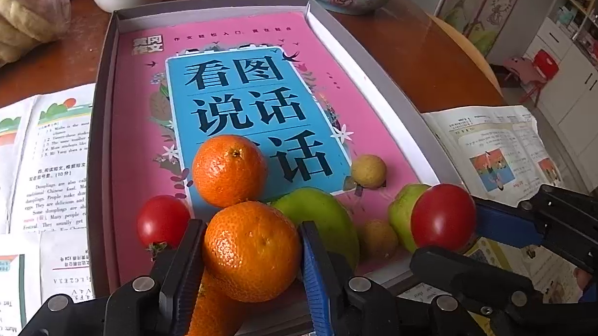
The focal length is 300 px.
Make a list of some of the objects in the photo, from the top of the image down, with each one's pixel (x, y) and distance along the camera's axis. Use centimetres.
1. green fruit: [400, 210]; 15.4 cm
2. green fruit: [337, 232]; 13.0 cm

